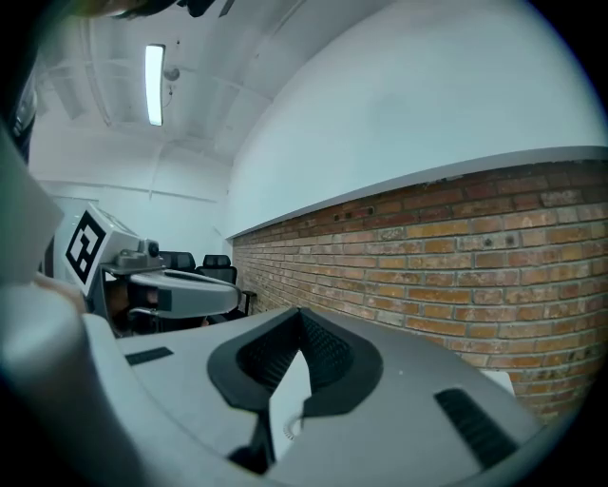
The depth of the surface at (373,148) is 0.467 metres.
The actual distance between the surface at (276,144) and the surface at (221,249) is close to 2.027 metres.
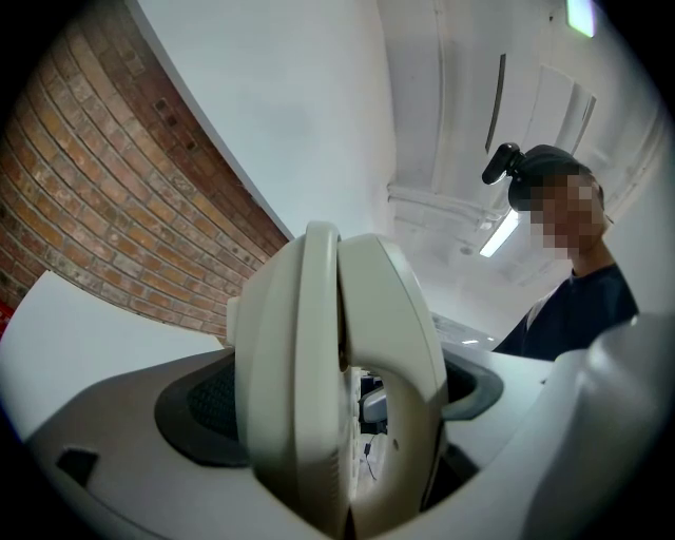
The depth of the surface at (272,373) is 0.070 metres.
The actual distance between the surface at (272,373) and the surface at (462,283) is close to 3.682 metres.
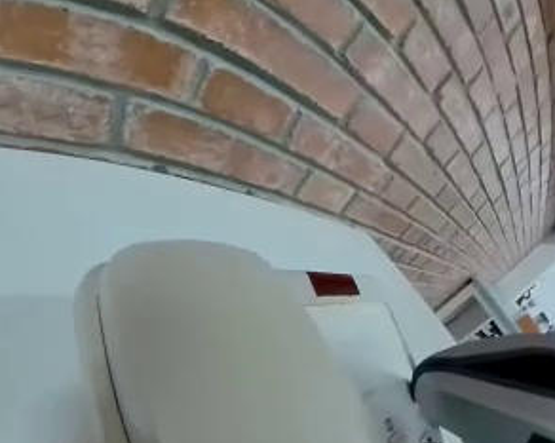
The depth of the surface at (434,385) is 0.106 metres.
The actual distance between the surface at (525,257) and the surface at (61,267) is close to 2.873 metres.
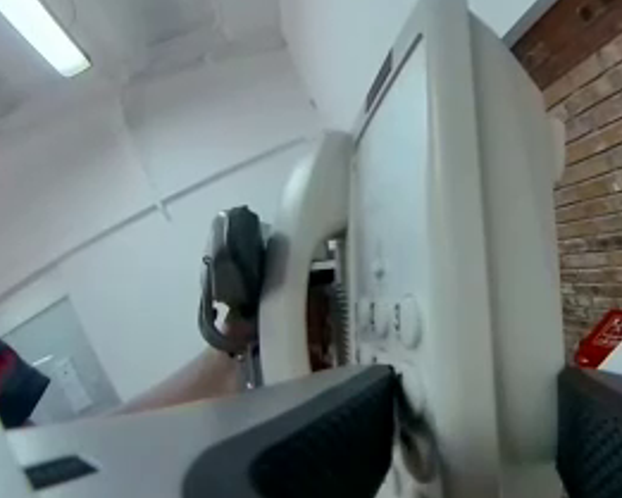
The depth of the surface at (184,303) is 2.703 metres.
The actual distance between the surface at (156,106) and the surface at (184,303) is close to 1.474 metres.
